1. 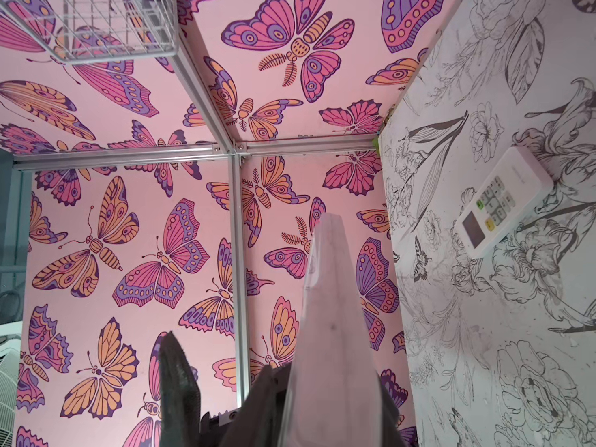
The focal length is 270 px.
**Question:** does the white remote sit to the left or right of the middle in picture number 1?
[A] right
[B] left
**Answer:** [A] right

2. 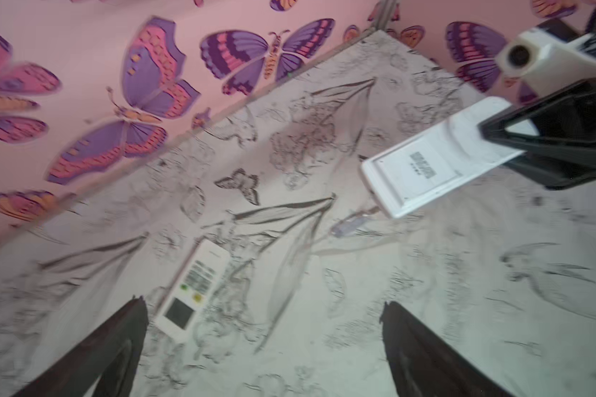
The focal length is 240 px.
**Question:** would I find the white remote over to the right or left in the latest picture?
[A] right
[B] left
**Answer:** [B] left

